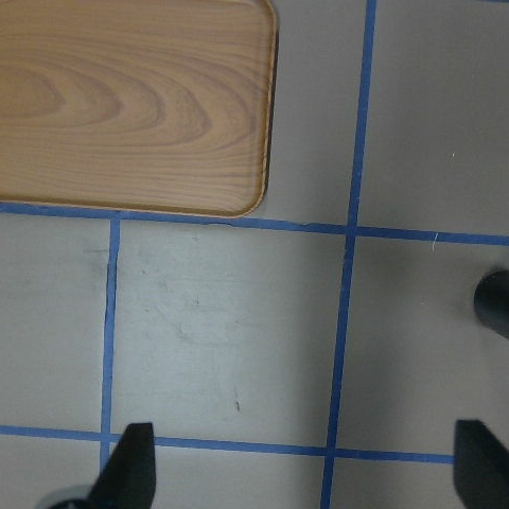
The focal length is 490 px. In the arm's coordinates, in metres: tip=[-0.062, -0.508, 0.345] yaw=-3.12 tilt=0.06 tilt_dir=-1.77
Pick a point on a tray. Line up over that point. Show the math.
Tray: at (130, 105)
Where the gripper would land: (273, 294)
Error right in the image ≈ -0.138 m
Error up in the image ≈ 0.192 m
Image right, in the arm's axes = (cos(yaw), sin(yaw)) = (cos(-3.12), sin(-3.12)) = (-1.000, -0.022)
Image up, in the arm's axes = (-sin(yaw), cos(yaw)) = (0.022, -1.000)
Move = error right × image right + error up × image up = -0.138 × (-1.000, -0.022) + 0.192 × (0.022, -1.000) = (0.142, -0.189) m
New position = tip + move = (-0.062, -0.508) + (0.142, -0.189) = (0.080, -0.697) m
Distance to move = √(0.142² + (-0.189)²) = 0.236 m
Lined up before moving (within 0.02 m)? 0.236 ≥ 0.02, so no
